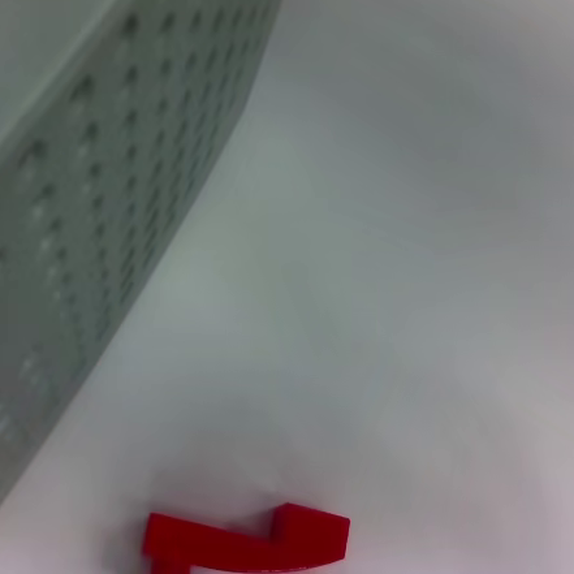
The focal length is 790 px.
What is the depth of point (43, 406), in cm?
16.1
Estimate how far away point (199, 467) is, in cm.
20.3
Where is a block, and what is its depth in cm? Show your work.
Position in the image: (244, 542)
Opposite edges: (143, 538), (348, 538)
Apparent span = 348 - 143 = 205 px
Actual span ≈ 4.8 cm
Distance = focal length × actual span / apparent span = 790 × 4.8 / 205 = 18.5 cm
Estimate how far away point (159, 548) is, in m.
0.185
